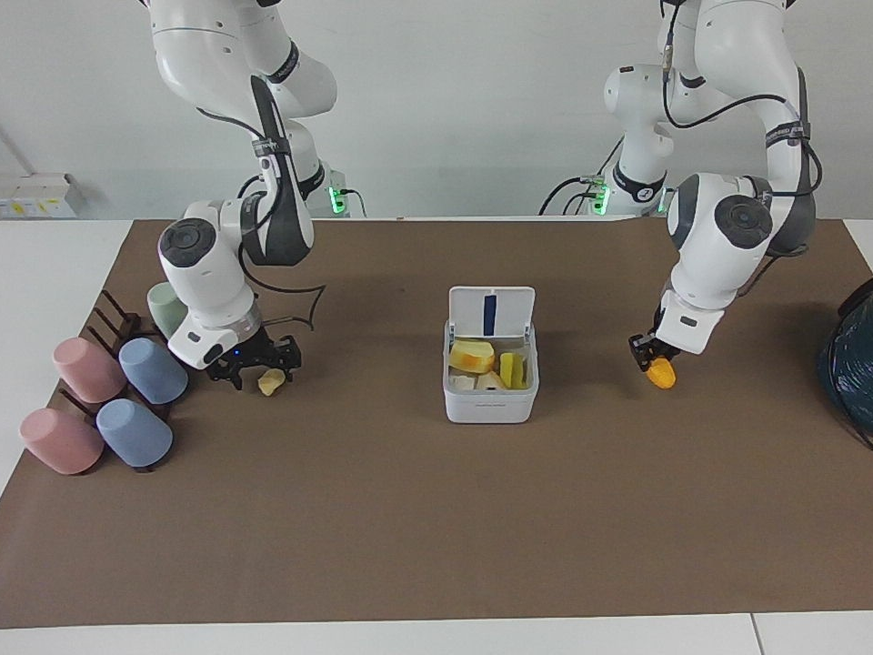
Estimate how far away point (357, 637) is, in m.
0.766
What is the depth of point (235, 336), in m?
0.790
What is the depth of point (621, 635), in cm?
77.3
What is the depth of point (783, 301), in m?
1.126
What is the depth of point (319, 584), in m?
0.803
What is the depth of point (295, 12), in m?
1.473
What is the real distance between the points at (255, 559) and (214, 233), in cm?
47.4
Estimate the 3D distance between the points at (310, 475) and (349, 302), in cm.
35.4
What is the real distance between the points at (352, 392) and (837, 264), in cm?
104.2
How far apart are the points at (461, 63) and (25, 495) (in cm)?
142.5
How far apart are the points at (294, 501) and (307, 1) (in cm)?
127.3
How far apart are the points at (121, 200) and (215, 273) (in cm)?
157.2
